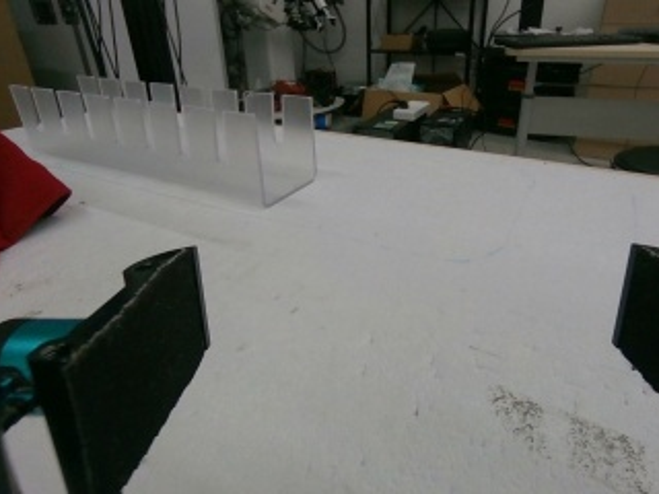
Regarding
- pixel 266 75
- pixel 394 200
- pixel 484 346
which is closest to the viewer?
pixel 484 346

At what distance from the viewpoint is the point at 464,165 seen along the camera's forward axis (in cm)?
38.5

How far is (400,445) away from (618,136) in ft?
6.196

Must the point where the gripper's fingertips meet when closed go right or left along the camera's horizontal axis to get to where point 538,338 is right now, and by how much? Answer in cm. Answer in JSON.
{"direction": "right", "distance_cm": 7.4}

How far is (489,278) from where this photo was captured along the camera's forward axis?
232mm

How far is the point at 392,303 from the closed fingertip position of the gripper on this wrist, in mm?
109

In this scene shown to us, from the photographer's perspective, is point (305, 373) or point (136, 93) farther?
point (136, 93)

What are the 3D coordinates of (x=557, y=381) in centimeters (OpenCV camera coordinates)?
(8.8, 5.2, 16.7)

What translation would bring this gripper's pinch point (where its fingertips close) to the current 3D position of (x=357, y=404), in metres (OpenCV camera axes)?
(-0.007, 0.052, 0.054)

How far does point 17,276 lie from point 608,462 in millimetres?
294

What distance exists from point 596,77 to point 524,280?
2.381 meters

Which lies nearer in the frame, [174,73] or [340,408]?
[340,408]

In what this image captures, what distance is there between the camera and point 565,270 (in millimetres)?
234

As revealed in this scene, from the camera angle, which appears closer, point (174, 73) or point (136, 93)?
point (136, 93)

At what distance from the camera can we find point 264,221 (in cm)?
30.5

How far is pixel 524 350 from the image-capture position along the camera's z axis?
0.183m

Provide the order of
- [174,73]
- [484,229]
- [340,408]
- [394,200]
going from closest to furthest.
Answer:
[340,408], [484,229], [394,200], [174,73]

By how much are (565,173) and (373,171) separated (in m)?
0.159

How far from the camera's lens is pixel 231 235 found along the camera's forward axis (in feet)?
0.948

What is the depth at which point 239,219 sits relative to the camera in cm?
31.1

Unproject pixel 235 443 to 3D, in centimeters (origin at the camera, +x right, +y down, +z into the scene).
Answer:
(-3.2, 6.7, 15.5)

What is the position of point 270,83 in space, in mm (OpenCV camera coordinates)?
(-403, -1144, 3157)

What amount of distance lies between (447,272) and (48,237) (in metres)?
0.253

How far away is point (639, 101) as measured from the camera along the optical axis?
1537 mm

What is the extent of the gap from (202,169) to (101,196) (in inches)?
3.35

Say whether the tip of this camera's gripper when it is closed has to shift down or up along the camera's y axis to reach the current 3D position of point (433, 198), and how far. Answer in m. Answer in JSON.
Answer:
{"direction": "up", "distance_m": 0.042}

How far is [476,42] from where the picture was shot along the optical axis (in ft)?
9.456
